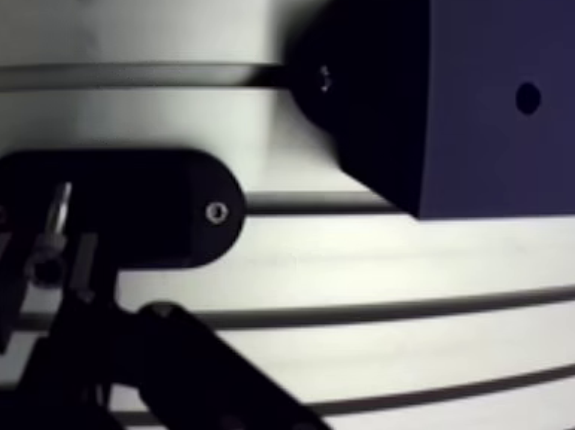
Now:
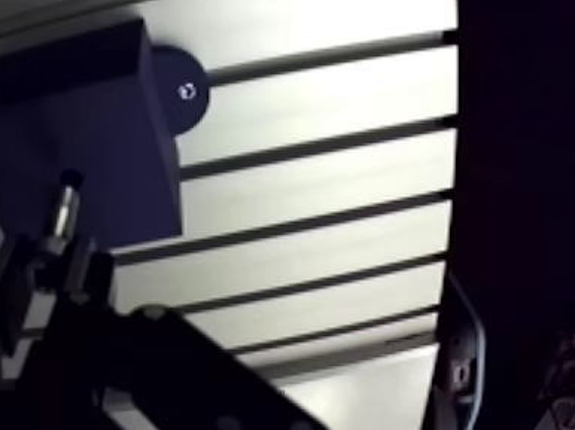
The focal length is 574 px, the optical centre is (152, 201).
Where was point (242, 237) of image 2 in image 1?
[503, 303]
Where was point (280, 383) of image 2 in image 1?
out of view
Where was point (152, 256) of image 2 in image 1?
[413, 314]
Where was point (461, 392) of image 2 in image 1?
out of view
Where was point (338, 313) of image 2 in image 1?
[546, 418]
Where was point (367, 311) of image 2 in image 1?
[568, 418]
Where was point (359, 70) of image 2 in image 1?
out of view
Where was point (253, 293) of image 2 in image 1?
[482, 386]
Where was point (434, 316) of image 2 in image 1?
out of view
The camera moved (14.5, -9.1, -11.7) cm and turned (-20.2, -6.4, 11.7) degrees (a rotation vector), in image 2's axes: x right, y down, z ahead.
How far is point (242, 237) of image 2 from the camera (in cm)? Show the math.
Match in image 1: (503, 303)
Lens distortion: too large to triangulate
Estimated depth ≈ 33.4 cm
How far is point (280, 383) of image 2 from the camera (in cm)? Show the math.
Match in image 1: out of view, so can't triangulate
Estimated depth ≈ 39.2 cm
